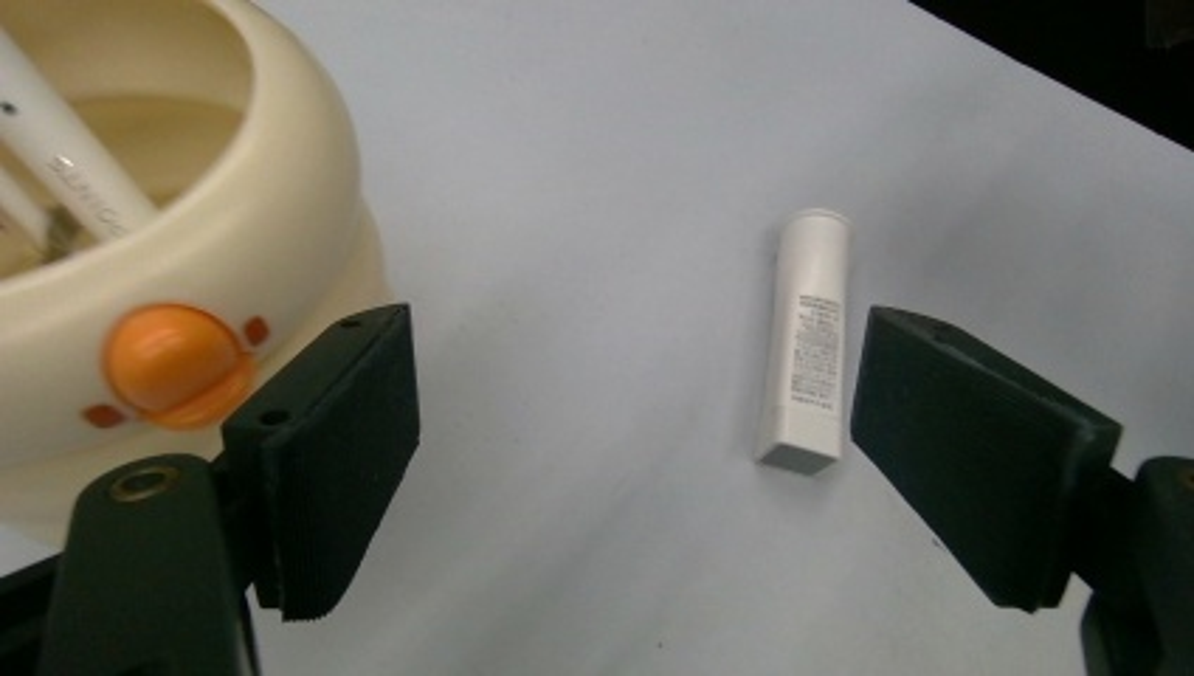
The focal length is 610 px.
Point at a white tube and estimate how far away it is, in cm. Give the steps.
Location: (801, 415)
Endpoints: (771, 339), (842, 342)
Size in the image = sqrt((842 - 771)**2 + (342 - 339)**2) = 71 px
True size ~ 2.1 cm
Distance = focal length * true size / size in the image = 610 * 2.1 / 71 = 18.0 cm
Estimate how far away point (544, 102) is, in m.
0.256
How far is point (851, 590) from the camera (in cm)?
17.1
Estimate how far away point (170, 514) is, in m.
0.060
